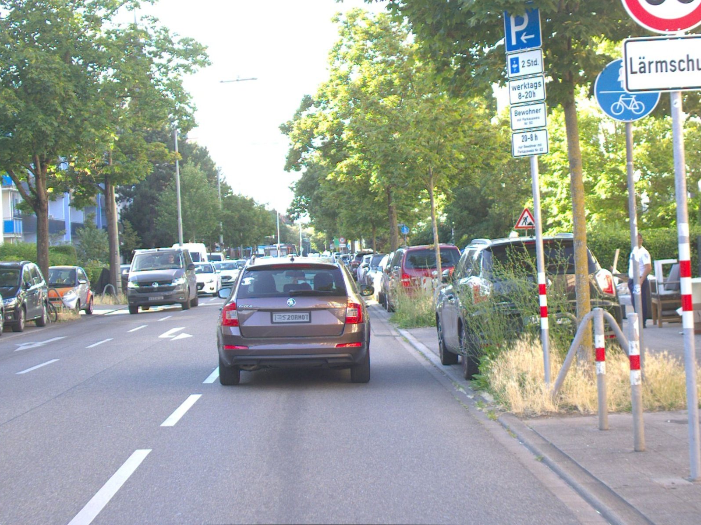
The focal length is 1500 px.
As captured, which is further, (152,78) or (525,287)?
(152,78)

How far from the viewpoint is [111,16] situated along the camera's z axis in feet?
143

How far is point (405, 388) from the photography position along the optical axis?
54.9ft

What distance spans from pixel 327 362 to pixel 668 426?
4.71 meters

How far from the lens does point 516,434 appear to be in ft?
39.8

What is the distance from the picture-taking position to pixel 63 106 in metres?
41.1

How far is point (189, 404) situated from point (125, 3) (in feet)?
88.7

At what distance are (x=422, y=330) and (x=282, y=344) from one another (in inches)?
528

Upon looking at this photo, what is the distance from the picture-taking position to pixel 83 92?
126 feet

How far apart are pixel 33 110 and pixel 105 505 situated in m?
29.7

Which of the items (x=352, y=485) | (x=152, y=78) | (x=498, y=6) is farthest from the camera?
(x=152, y=78)

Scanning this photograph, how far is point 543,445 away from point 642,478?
2036mm

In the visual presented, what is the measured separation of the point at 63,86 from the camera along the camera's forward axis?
123 feet

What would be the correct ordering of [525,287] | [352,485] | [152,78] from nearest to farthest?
[352,485] → [525,287] → [152,78]

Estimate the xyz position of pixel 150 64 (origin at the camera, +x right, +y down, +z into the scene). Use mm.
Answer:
(-5443, -5363, 40712)

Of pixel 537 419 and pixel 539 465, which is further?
pixel 537 419

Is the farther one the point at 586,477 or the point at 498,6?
the point at 498,6

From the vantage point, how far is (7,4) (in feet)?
125

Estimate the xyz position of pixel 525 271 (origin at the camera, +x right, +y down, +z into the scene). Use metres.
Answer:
(1.80, 0.10, 15.43)

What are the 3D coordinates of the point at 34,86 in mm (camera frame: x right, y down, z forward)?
(-8207, -4534, 38813)

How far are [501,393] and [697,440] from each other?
12.3ft

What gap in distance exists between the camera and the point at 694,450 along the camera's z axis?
10.5 m

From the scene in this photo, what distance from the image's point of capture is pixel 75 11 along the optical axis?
129 feet
